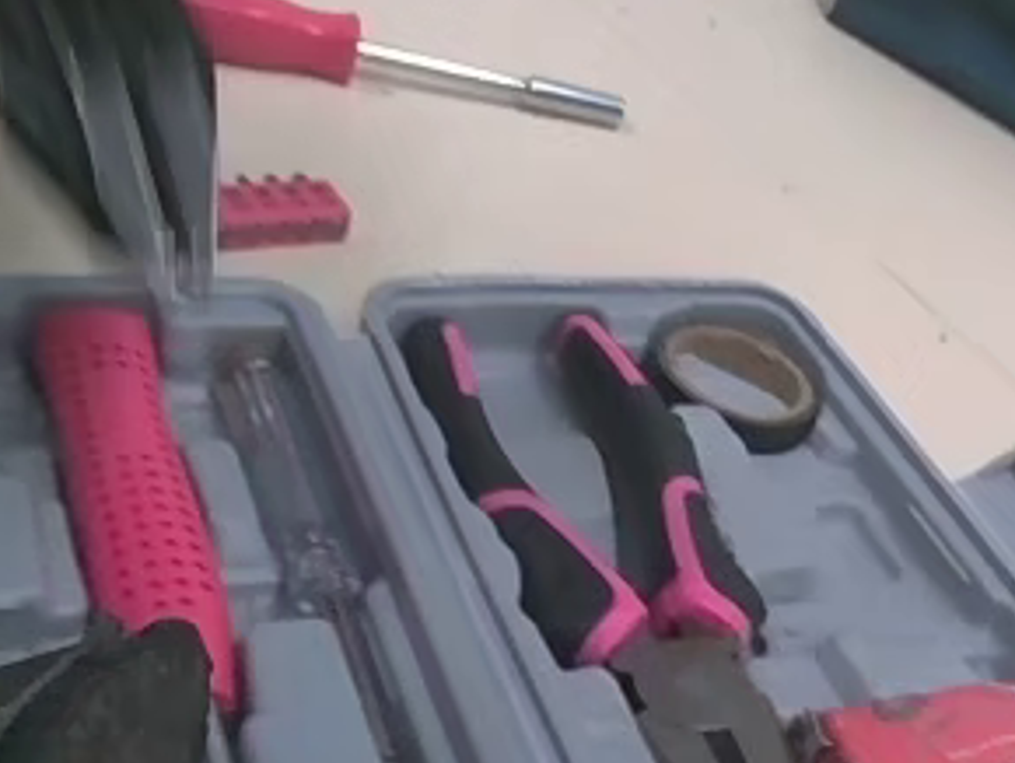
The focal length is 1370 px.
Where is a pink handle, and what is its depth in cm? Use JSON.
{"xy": [127, 491], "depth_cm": 23.3}
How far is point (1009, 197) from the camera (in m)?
0.494
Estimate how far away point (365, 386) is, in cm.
27.4
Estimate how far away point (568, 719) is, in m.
0.224
